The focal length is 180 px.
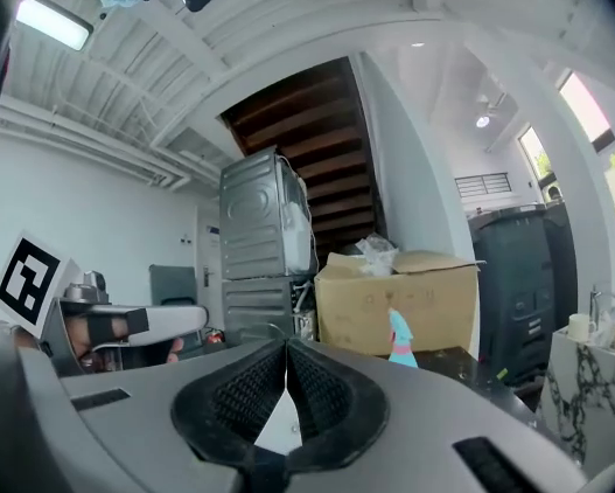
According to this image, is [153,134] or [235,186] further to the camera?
[153,134]

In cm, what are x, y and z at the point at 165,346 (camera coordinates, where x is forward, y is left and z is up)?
(12.8, 13.9, -9.9)

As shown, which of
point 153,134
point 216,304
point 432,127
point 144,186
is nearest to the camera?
point 432,127

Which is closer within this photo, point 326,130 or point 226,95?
point 226,95

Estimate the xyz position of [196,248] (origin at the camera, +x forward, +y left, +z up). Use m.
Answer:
(2.319, 1.633, -0.022)

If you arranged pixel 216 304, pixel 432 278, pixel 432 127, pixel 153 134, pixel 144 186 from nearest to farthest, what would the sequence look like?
pixel 432 278 < pixel 432 127 < pixel 153 134 < pixel 144 186 < pixel 216 304

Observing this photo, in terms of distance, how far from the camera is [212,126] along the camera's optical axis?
1398 mm

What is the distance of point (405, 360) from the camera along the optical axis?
262 millimetres

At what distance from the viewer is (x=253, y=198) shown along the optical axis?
105.2 centimetres

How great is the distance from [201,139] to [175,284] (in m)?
1.775

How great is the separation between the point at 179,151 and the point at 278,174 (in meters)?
1.654

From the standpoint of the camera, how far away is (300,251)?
1042 millimetres

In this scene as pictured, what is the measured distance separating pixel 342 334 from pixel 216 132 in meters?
2.007

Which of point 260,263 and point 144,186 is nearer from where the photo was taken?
point 260,263

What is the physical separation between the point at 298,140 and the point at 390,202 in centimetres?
121.0

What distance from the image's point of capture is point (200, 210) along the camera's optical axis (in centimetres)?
246.0

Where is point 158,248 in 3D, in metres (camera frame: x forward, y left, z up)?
(1.776, 1.860, -0.016)

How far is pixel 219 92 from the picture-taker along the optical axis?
1.086 meters

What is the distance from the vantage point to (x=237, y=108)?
1.457 meters

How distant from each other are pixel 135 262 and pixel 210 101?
1872 millimetres

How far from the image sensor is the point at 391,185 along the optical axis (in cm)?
163.9

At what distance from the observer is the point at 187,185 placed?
7.256 ft

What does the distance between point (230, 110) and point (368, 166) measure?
1594 mm
